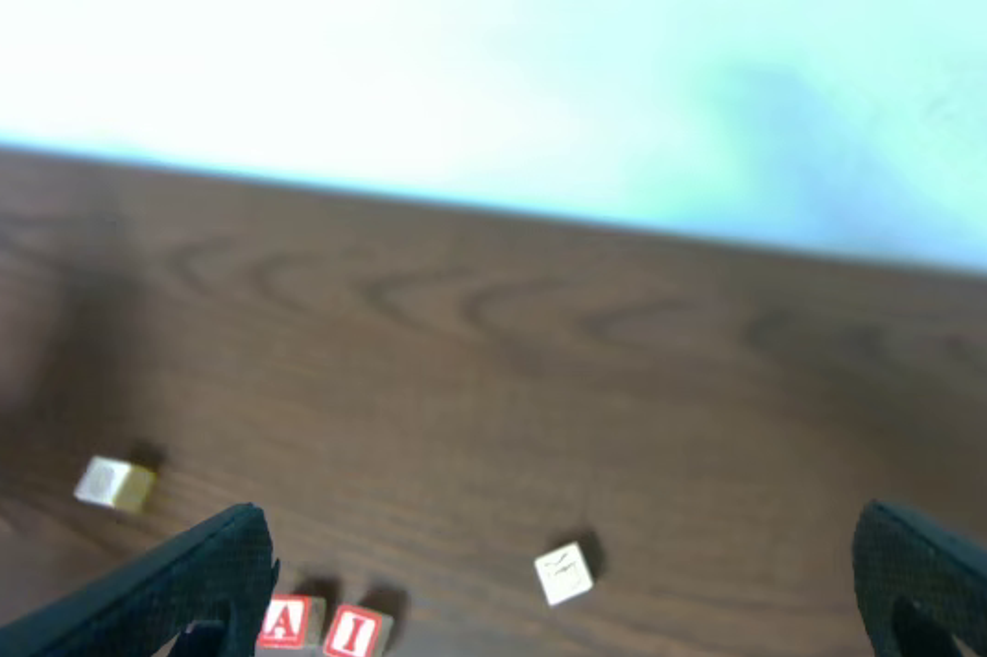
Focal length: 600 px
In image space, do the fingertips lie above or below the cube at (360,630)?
Above
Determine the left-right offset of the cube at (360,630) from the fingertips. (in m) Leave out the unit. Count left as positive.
0.13
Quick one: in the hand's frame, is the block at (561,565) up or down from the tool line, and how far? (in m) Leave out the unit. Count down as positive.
0.24
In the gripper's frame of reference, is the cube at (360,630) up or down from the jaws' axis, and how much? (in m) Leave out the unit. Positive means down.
0.27
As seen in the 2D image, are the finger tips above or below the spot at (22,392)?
Below
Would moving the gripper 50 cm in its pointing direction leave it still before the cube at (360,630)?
No
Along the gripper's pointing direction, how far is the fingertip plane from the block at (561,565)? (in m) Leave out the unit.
0.23
